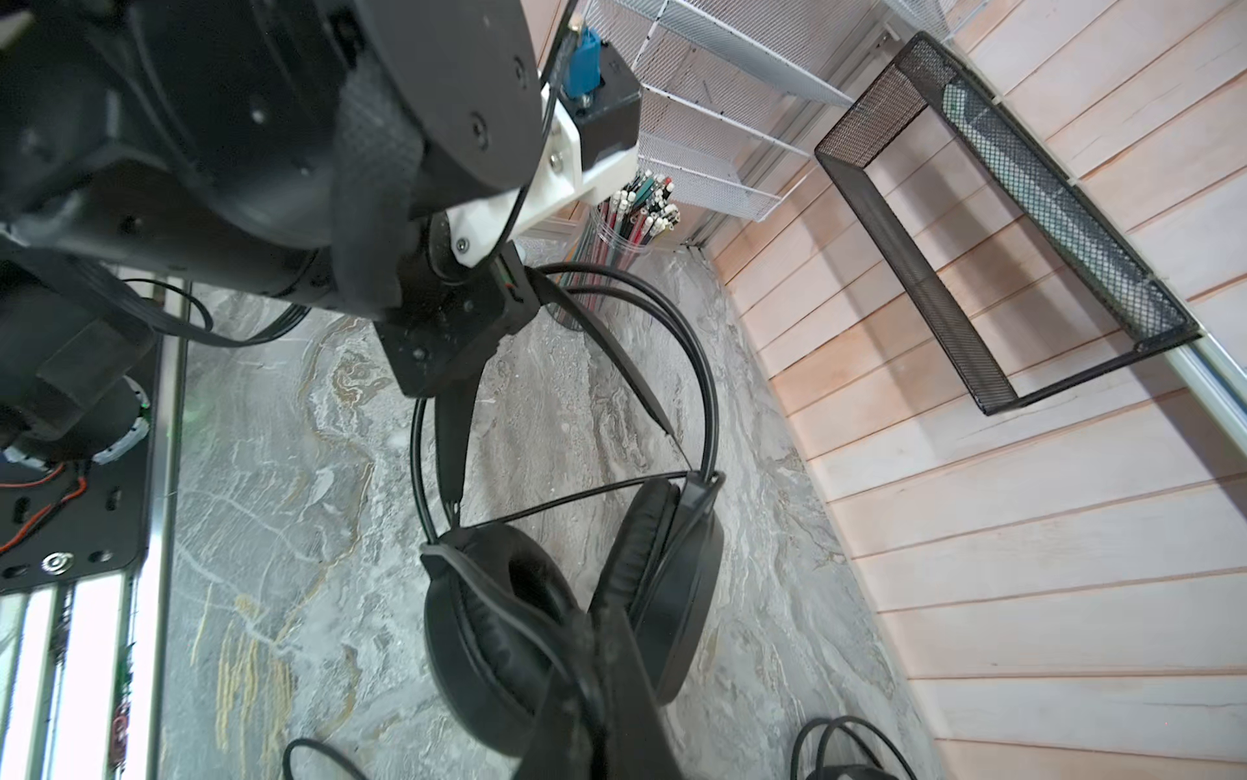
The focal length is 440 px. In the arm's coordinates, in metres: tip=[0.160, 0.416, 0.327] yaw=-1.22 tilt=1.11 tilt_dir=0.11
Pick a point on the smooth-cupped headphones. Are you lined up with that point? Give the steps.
Smooth-cupped headphones: pixel (495, 640)
Where the gripper would land if lowered straight down: (455, 662)
Gap right in the image: about 0.014 m
Gap up in the image: about 0.008 m
Image right, in the arm's axes = (cos(yaw), sin(yaw)) = (cos(-1.22), sin(-1.22)) = (0.344, -0.939)
Image up, in the arm's axes = (-sin(yaw), cos(yaw)) = (0.939, 0.344)
Move = gap right * image right + gap up * image up = 0.014 * (0.344, -0.939) + 0.008 * (0.939, 0.344) = (0.012, -0.010) m
Goal = tip + move = (0.160, 0.416) + (0.012, -0.010) = (0.172, 0.406) m
Distance to move = sqrt(0.012^2 + (-0.010)^2) = 0.016 m
Lined up (within 0.02 m)? 0.016 < 0.02, so yes
